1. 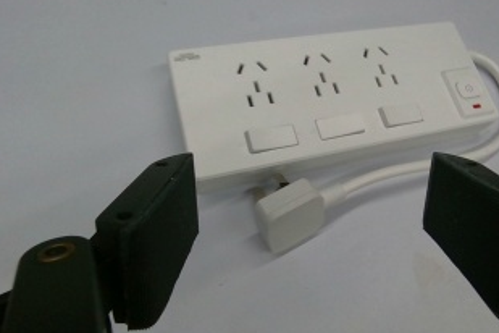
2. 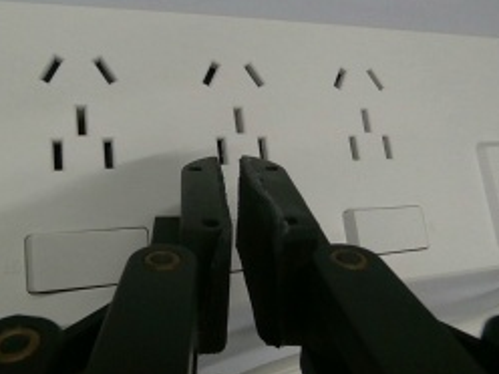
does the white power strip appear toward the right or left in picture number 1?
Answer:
Right
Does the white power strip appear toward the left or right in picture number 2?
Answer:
Left
